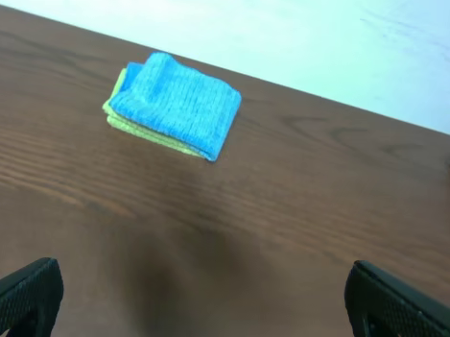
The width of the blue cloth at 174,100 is 0.16 meters.
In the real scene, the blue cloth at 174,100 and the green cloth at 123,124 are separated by 0.08 meters, point to point.
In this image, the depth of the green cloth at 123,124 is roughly 0.43 meters.
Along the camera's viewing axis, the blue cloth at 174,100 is 0.42 meters out.
